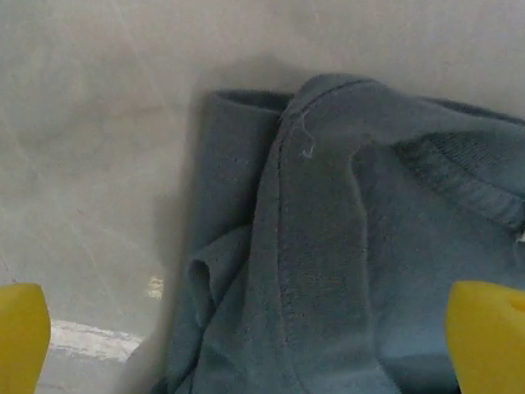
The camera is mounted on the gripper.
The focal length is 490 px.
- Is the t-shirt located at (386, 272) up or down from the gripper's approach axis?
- down
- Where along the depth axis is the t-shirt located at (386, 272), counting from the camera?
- approximately 13.8 centimetres
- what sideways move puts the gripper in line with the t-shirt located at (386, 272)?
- 4.0 centimetres to the right
